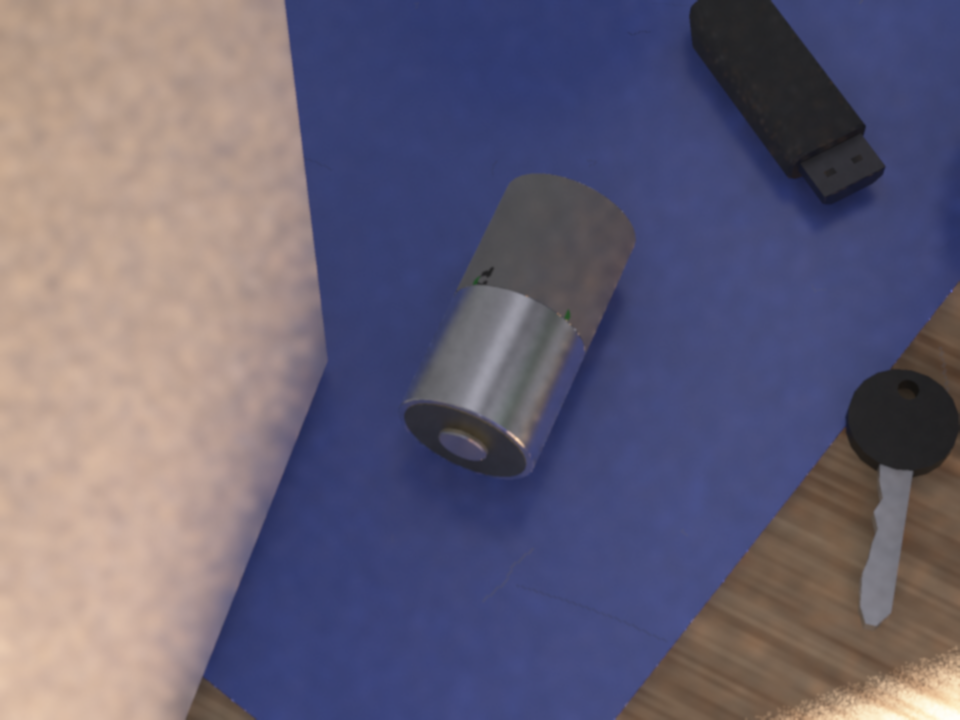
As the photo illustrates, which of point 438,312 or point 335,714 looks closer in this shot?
point 335,714

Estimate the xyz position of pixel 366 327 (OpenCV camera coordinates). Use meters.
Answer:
(-0.021, -0.006, 0.403)

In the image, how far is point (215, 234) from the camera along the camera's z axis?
0.297 meters

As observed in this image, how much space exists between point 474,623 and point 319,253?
0.262 feet

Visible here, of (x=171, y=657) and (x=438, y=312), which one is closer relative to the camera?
(x=171, y=657)

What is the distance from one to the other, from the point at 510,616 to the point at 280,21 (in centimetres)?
12.6

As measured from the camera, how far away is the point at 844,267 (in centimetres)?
41.0

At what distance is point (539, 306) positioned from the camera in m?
0.376

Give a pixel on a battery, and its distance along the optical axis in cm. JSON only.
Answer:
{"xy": [518, 326], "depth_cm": 37.4}

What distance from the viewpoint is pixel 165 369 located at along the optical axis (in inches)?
11.48

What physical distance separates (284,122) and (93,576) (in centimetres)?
7.4

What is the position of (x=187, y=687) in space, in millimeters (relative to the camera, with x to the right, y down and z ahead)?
(-49, 55, 360)

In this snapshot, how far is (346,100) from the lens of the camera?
0.425 m

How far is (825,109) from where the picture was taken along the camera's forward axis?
414 millimetres

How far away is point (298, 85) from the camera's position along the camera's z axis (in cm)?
42.7

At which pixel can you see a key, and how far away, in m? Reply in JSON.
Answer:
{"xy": [896, 458], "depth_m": 0.388}

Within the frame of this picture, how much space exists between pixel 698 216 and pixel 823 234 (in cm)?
2.4

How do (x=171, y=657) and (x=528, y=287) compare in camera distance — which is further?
(x=528, y=287)

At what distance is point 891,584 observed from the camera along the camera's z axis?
37.8cm
